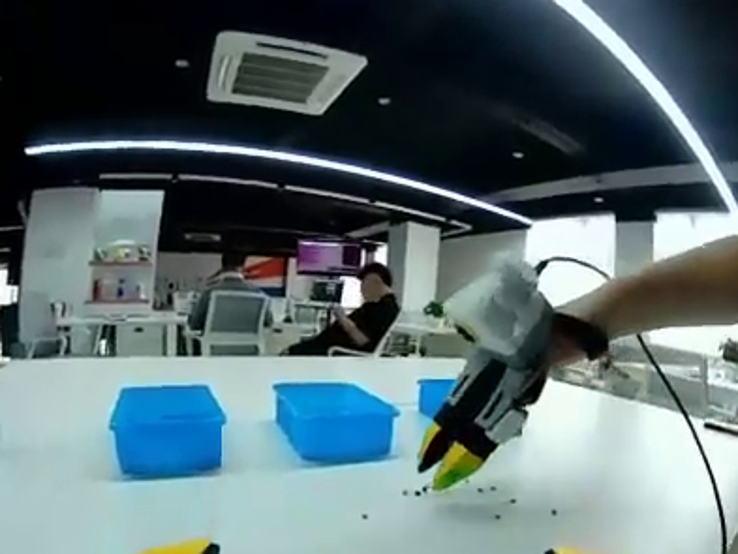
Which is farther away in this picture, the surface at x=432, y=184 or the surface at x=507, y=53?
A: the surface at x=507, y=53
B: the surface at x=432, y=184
B: the surface at x=432, y=184

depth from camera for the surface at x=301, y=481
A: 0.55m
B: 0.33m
B: 0.33m

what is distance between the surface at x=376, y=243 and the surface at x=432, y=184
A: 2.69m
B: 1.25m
B: 1.25m

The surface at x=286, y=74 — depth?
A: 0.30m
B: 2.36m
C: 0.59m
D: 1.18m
B: 2.36m

